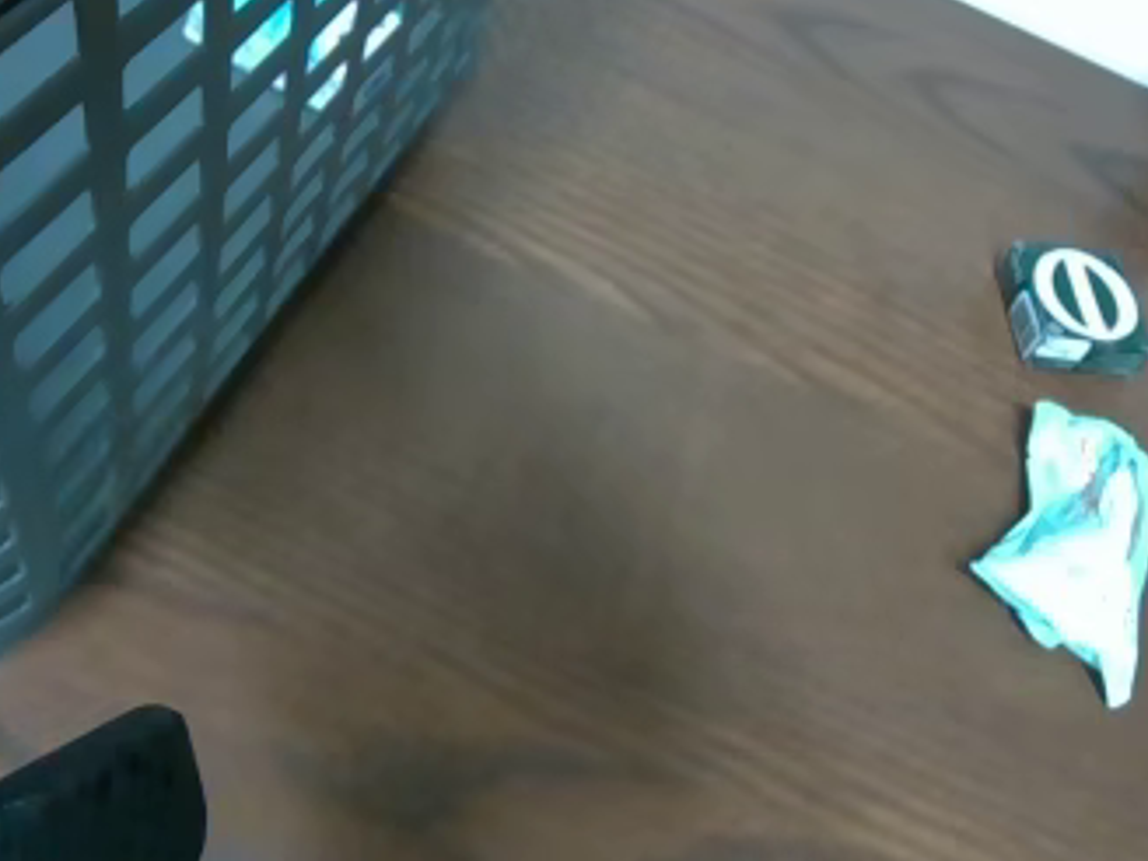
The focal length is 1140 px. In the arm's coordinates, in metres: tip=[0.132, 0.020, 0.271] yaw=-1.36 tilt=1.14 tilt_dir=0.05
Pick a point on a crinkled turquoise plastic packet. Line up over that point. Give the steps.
Crinkled turquoise plastic packet: at (1062, 568)
Where the gripper would land: below the image
Offset right in the image ≈ 0.217 m
Offset up in the image ≈ 0.182 m
Image right, in the arm's axes = (cos(yaw), sin(yaw)) = (cos(-1.36), sin(-1.36)) = (0.209, -0.978)
Image up, in the arm's axes = (-sin(yaw), cos(yaw)) = (0.978, 0.209)
Move = offset right × image right + offset up × image up = 0.217 × (0.209, -0.978) + 0.182 × (0.978, 0.209) = (0.223, -0.174) m
New position = tip + move = (0.132, 0.020) + (0.223, -0.174) = (0.355, -0.154) m
Distance to move = √(0.223² + (-0.174)²) = 0.283 m
Lined up before moving (within 0.02 m)? 0.283 ≥ 0.02, so no
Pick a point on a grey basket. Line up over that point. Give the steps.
Grey basket: at (19, 113)
Where the gripper would land: below the image
Offset right in the image ≈ -0.101 m
Offset up in the image ≈ 0.110 m
Image right, in the arm's axes = (cos(yaw), sin(yaw)) = (cos(-1.36), sin(-1.36)) = (0.209, -0.978)
Image up, in the arm's axes = (-sin(yaw), cos(yaw)) = (0.978, 0.209)
Move = offset right × image right + offset up × image up = -0.101 × (0.209, -0.978) + 0.110 × (0.978, 0.209) = (0.086, 0.122) m
New position = tip + move = (0.132, 0.020) + (0.086, 0.122) = (0.218, 0.142) m
Distance to move = √(0.086² + 0.122²) = 0.149 m
Lined up before moving (within 0.02 m)? 0.149 ≥ 0.02, so no
